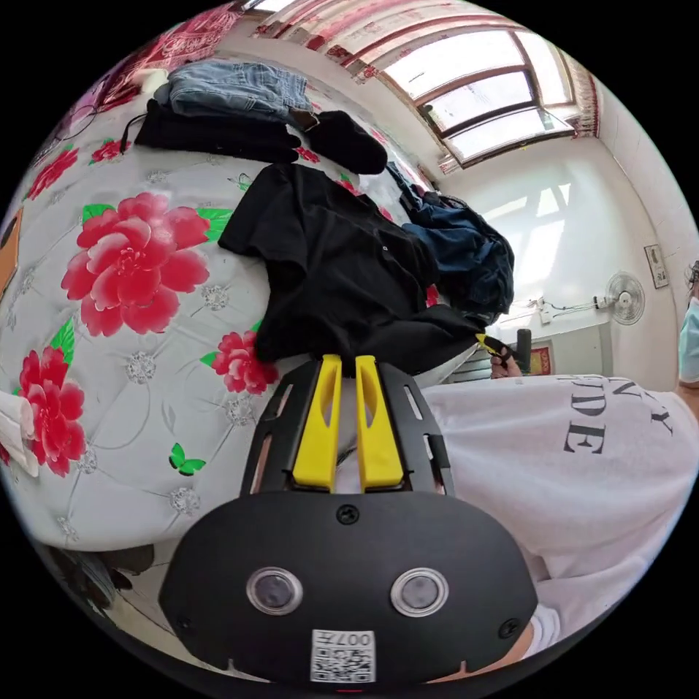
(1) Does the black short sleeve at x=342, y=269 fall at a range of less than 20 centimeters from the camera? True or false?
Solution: False.
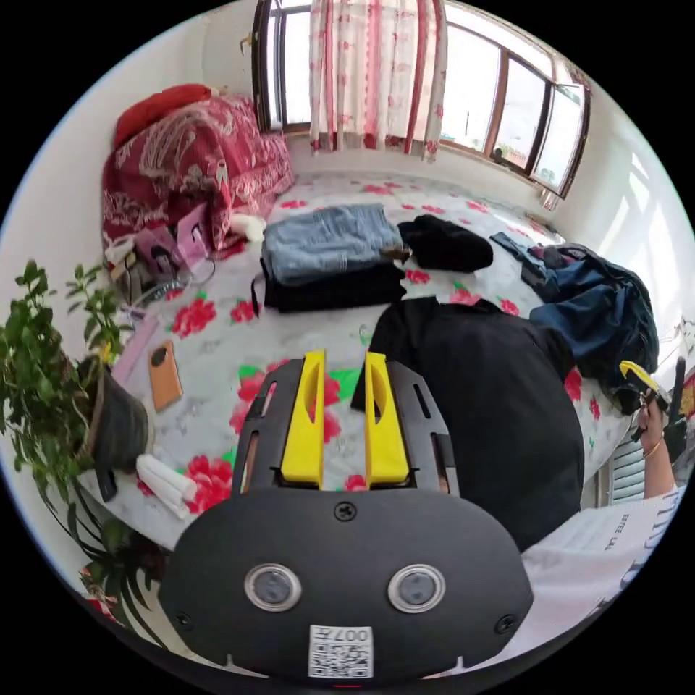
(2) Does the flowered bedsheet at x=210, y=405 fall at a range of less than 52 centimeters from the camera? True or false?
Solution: True.
